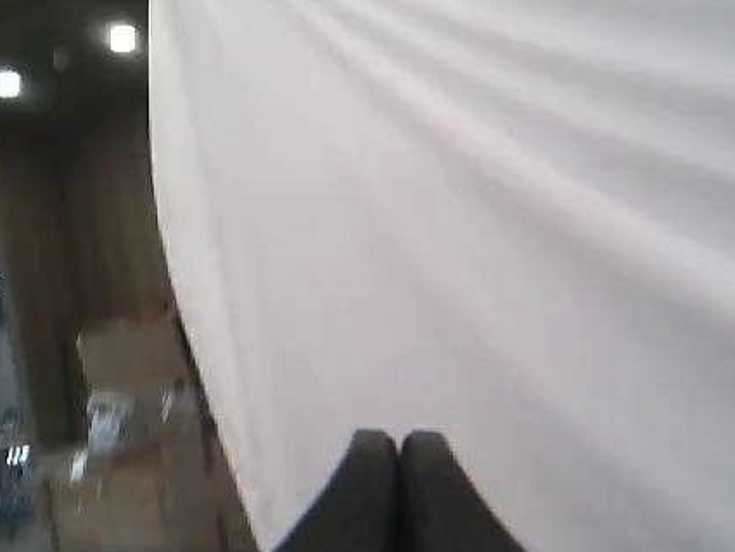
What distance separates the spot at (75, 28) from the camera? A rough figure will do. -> 347 centimetres
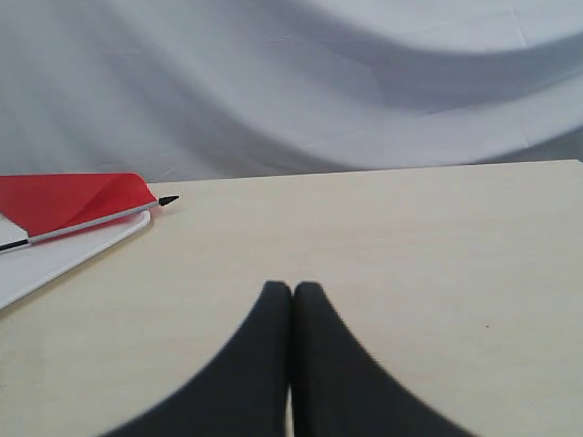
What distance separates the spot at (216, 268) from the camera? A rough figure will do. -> 51 centimetres
